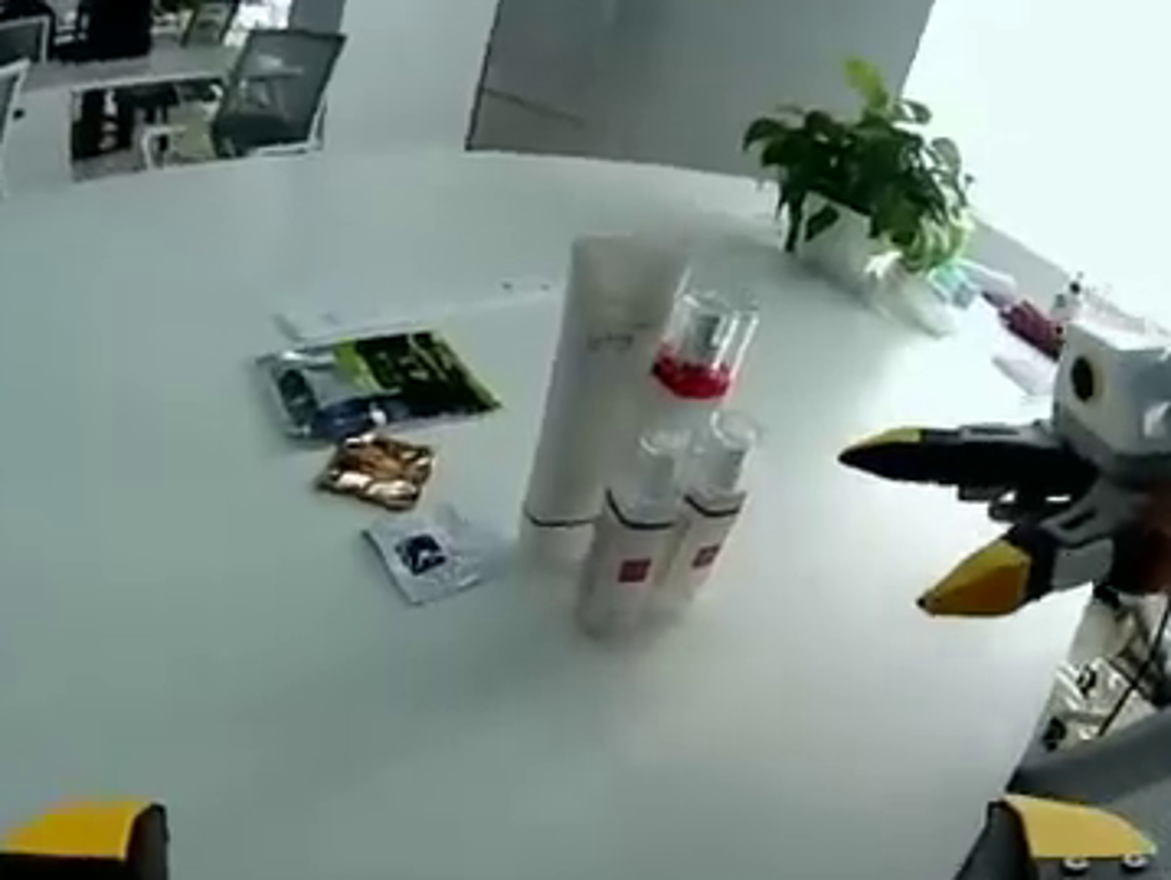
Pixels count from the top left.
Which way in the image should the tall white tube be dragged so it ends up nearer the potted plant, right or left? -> right
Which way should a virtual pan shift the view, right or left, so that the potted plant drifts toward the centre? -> right
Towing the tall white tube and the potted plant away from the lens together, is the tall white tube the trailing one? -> yes
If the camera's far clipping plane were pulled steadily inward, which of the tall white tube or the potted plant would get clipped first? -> the potted plant
